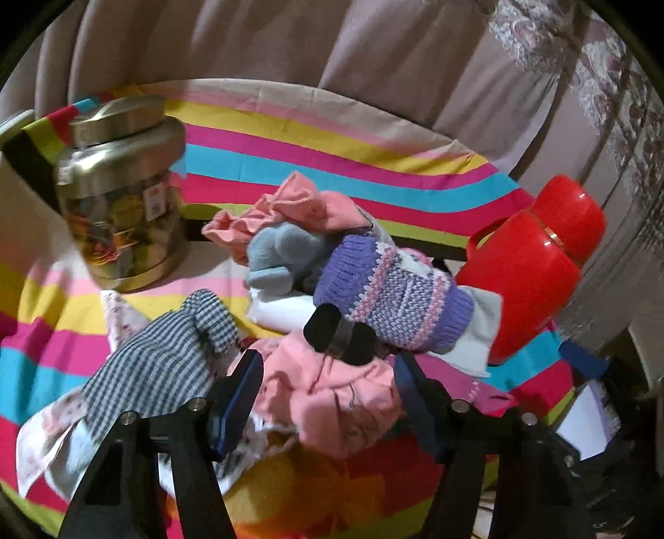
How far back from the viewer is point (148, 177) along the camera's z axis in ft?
0.471

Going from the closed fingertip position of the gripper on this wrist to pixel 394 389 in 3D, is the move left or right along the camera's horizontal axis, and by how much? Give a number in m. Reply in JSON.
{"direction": "right", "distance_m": 0.045}

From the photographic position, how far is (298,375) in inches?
5.96

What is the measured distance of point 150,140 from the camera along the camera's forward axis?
0.430 ft

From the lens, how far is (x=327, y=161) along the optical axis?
455 millimetres

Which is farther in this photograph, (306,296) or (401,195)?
(401,195)

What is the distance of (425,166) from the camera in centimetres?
51.5

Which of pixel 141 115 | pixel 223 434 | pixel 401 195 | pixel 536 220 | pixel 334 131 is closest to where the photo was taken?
pixel 223 434

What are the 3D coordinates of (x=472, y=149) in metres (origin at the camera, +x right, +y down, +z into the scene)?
(0.365, -0.344, 0.502)

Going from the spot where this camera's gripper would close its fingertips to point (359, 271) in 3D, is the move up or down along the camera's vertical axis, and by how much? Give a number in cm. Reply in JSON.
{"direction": "up", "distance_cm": 4.4}

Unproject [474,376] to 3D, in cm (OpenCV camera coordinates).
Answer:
(15.3, 9.4, 22.2)

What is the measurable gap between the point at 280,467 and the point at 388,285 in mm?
145

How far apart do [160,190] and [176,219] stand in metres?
0.049

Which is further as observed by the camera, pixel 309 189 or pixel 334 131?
pixel 334 131

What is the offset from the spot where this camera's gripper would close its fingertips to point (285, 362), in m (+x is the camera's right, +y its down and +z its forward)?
(-0.026, 0.013, 0.022)

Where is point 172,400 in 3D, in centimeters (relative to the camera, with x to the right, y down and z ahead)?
(-8.6, 6.3, 11.2)

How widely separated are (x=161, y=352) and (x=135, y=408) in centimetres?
3.7

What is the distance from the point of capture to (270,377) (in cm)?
14.8

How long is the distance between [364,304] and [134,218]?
0.621 feet

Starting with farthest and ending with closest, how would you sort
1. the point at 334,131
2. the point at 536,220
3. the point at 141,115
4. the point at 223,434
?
1. the point at 334,131
2. the point at 536,220
3. the point at 141,115
4. the point at 223,434

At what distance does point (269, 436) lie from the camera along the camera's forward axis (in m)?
0.135

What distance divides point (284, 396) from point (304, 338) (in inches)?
1.62

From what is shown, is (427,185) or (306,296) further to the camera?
(427,185)

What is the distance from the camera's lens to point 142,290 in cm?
20.2

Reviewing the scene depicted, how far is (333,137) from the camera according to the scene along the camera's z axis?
0.437m

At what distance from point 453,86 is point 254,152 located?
17.96 inches

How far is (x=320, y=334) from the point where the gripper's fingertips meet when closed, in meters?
0.034
